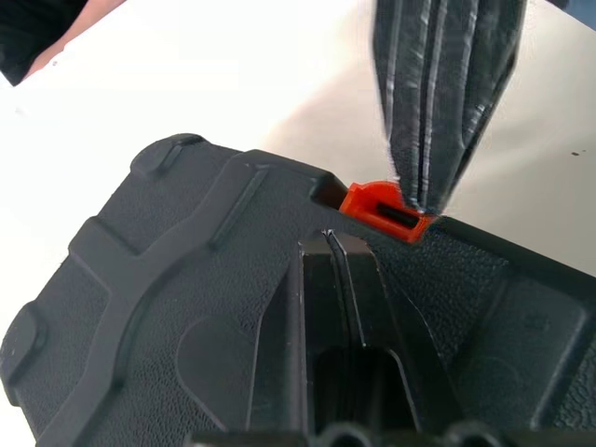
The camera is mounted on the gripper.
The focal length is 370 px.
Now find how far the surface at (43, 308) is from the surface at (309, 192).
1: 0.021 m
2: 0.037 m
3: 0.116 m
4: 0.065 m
3
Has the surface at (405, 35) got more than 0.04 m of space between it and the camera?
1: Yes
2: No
1
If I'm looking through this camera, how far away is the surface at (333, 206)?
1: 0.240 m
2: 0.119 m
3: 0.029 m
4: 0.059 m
2
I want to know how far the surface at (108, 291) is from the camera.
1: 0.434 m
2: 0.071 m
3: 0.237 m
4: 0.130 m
4
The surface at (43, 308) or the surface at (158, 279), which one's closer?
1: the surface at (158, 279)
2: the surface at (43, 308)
1
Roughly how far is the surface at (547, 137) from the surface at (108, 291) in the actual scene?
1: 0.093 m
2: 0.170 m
2
